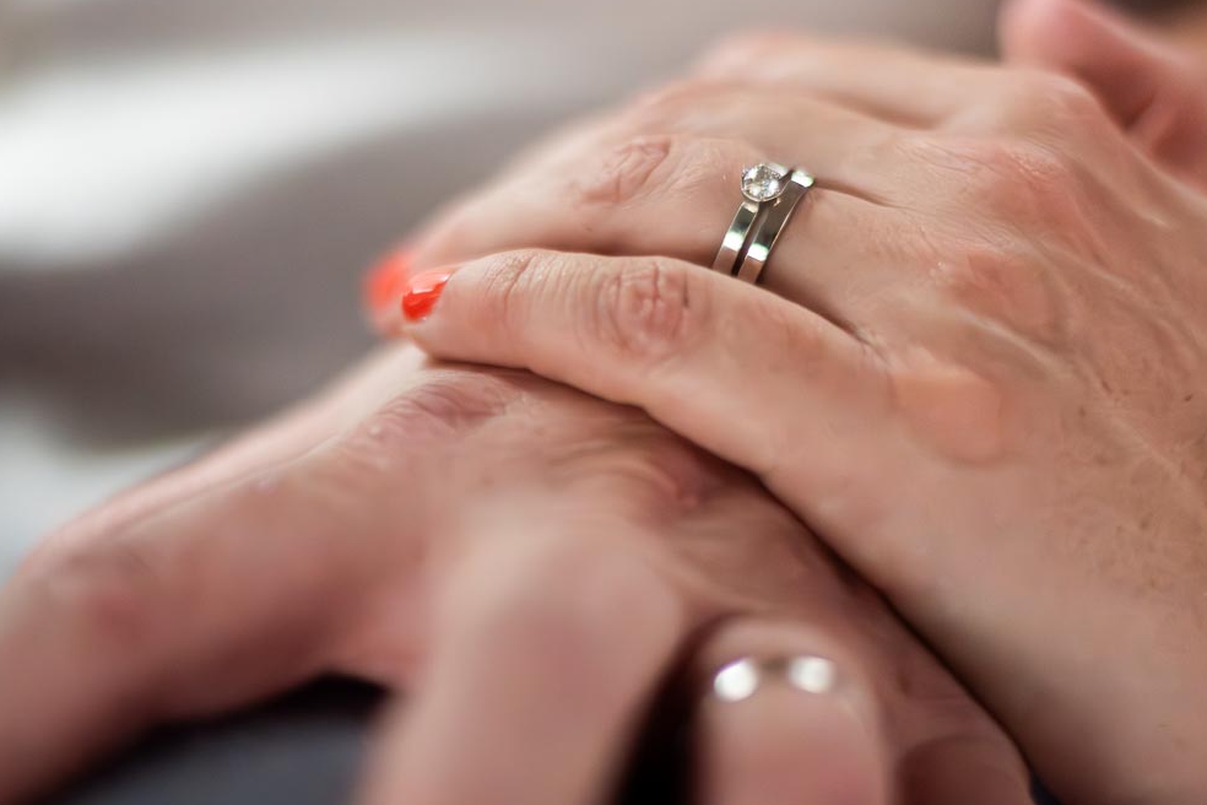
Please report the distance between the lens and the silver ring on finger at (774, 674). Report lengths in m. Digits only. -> 0.287
